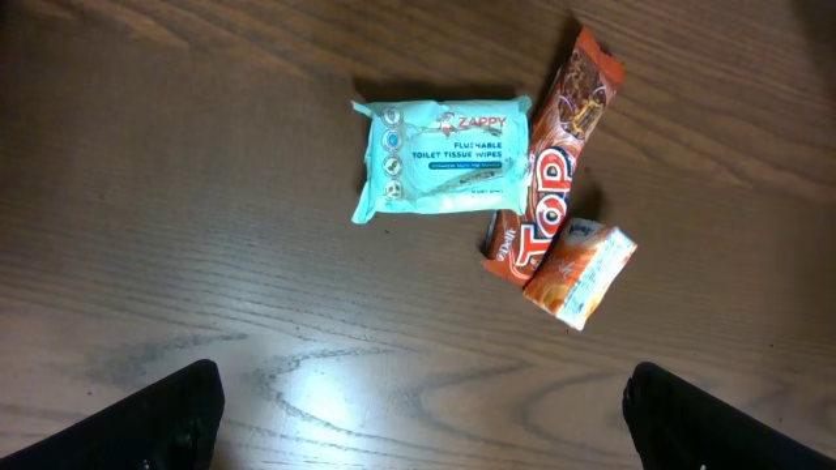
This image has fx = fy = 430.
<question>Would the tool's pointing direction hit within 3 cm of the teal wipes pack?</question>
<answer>Yes</answer>
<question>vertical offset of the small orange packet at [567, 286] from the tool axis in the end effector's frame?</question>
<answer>Down 8.4 cm</answer>
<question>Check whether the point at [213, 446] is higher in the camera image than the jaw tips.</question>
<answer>No</answer>
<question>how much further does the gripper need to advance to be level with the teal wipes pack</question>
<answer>20.1 cm</answer>
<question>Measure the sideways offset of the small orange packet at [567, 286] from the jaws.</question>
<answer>Right 9.9 cm</answer>
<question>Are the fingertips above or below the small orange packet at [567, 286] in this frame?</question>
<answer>Below</answer>
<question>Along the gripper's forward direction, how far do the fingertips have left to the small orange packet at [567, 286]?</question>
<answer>17.2 cm</answer>
